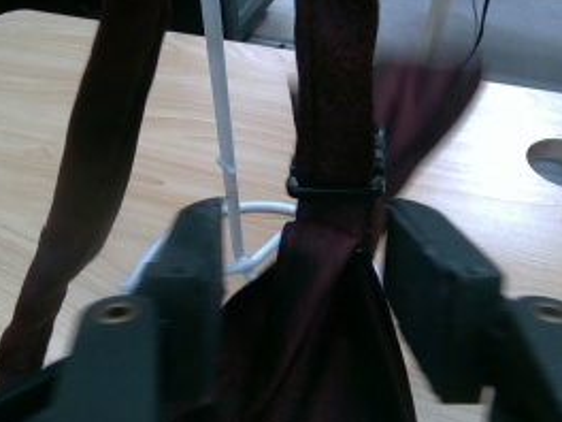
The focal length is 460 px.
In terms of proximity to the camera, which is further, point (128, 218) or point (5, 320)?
point (128, 218)

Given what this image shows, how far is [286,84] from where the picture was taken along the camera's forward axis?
1.240 feet

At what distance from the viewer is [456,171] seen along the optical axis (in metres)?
0.305

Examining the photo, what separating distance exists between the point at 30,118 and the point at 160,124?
0.351ft

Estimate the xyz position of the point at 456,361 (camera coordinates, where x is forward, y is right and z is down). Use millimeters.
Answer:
(78, 29, 25)

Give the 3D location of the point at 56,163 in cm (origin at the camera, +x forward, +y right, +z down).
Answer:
(31.8, -15.7, -3.3)

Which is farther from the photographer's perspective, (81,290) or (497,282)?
(81,290)

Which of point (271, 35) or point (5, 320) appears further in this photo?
point (271, 35)

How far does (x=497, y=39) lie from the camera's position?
179.8 centimetres

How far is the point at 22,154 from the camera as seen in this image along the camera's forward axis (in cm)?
32.6

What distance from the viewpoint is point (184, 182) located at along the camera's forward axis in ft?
0.986

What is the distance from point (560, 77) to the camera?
1604 mm

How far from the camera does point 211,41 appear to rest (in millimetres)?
146

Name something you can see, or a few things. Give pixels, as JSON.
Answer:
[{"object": "dark red strap", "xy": [335, 118]}]

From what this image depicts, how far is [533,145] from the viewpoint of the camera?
32.2cm

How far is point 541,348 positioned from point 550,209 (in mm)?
252

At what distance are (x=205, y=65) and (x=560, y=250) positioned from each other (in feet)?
0.995

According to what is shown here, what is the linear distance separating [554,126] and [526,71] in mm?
1532
